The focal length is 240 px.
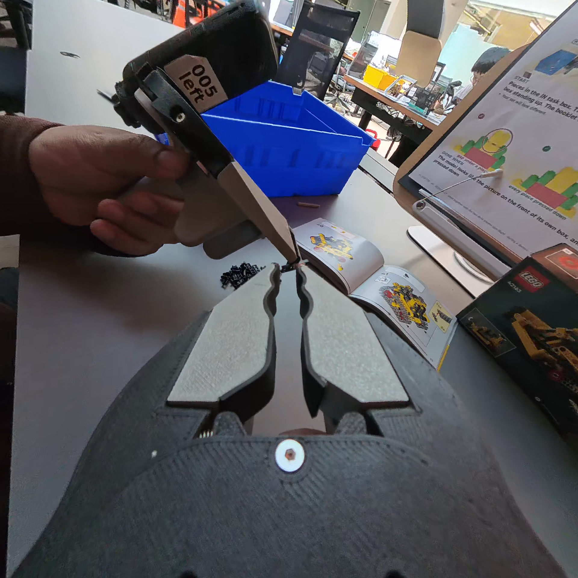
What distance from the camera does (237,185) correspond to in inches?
5.38

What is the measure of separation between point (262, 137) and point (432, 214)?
24.0cm

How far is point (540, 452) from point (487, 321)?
12.3 centimetres

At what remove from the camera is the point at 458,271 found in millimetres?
389

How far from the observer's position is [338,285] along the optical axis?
0.937 feet

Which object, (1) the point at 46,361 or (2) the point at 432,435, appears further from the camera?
(1) the point at 46,361

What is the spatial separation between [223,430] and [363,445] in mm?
32

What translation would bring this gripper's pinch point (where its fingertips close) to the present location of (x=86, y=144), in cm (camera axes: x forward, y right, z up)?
(0.2, -12.9, 7.8)

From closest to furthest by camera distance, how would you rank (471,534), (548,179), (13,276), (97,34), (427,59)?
1. (471,534)
2. (548,179)
3. (13,276)
4. (97,34)
5. (427,59)

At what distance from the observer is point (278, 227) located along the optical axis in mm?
142

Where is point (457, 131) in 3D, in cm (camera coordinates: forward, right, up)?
(33.1, 23.0, 21.4)

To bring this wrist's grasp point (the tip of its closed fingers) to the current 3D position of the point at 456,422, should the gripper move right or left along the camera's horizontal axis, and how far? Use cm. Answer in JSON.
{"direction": "right", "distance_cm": 4.2}

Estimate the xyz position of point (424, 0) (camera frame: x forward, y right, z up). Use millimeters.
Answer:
(1404, 782, 1670)

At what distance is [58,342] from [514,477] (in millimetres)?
364

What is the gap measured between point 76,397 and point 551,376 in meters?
0.39

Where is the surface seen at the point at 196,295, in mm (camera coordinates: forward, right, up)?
(224, -85, -6)

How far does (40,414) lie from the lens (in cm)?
14.1

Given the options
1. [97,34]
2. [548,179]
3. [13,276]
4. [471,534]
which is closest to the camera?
[471,534]

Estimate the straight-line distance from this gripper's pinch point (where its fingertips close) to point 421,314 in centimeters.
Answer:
20.6

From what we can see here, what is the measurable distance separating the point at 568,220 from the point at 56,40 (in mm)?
1062

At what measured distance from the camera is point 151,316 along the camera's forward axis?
19.9 cm

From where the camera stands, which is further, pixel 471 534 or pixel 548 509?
pixel 548 509

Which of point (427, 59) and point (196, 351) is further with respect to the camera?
point (427, 59)

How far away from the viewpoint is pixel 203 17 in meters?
3.58

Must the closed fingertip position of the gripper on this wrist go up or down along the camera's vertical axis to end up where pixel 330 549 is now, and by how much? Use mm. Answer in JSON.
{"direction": "down", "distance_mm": 56}

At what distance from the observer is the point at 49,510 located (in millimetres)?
119

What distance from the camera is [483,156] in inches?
12.32
